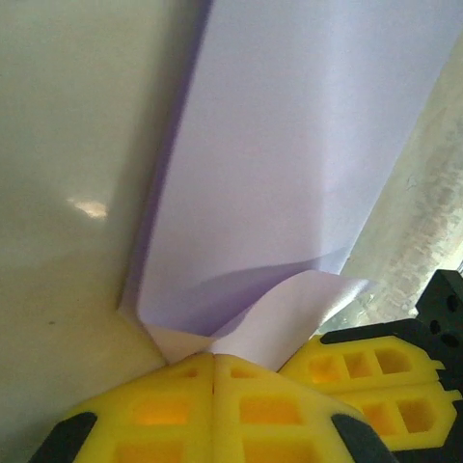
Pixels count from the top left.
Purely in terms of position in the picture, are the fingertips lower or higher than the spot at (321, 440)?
Higher.

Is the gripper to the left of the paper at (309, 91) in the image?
Yes.

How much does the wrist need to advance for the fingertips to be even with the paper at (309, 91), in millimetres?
12

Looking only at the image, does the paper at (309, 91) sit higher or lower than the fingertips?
Higher.

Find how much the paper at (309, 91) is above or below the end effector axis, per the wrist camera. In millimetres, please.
65 up

